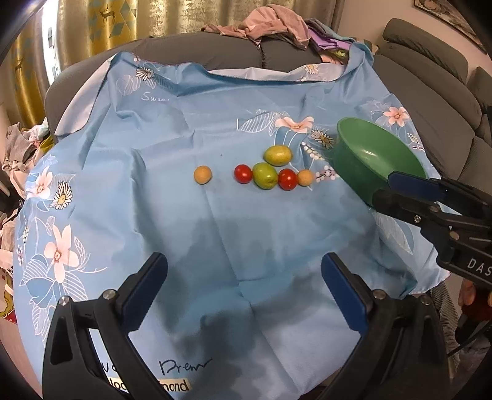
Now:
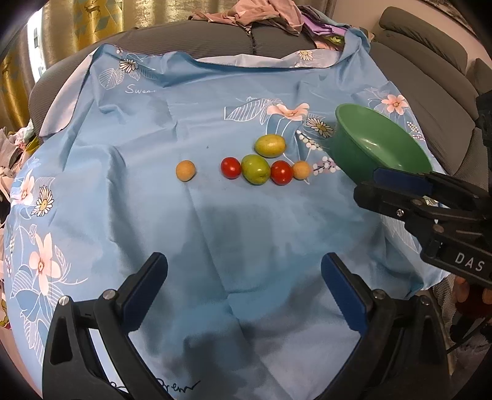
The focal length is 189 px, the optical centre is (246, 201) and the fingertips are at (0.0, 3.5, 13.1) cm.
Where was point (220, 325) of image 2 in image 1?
[233, 305]
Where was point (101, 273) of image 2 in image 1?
[121, 262]
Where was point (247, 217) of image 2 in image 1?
[257, 217]
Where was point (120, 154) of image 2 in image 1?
[141, 157]
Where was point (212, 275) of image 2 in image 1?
[225, 265]
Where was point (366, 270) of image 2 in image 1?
[362, 268]
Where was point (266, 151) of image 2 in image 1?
[275, 160]
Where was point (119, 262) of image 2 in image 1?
[143, 251]
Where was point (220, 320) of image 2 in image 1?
[233, 302]
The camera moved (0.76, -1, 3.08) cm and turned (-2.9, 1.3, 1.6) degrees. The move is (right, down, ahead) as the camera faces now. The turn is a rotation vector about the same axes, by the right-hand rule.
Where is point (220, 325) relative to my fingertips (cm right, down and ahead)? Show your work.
Match in image 1: (233, 305)
Lens distortion: too large to triangulate
Depth by eye ≈ 12.0 cm
Right of the camera ≈ -2.0 cm
Down from the camera ≈ 9.4 cm
From the fingertips = (right, down, depth) - fingertips = (-2.0, 9.4, 12.0) - (0.0, 3.5, 13.1) = (-2.0, 5.9, -1.1) cm
Between the fingers? no
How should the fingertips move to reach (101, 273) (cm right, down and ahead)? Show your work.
Match in image 1: (121, 262)
Lens distortion: too large to triangulate
Depth by eye ≈ 14.6 cm
Right of the camera ≈ -15.6 cm
Down from the camera ≈ 7.7 cm
From the fingertips = (right, down, depth) - fingertips = (-15.6, 7.7, 14.6) - (0.0, 3.5, 13.1) = (-15.6, 4.2, 1.5) cm
Between the fingers? no
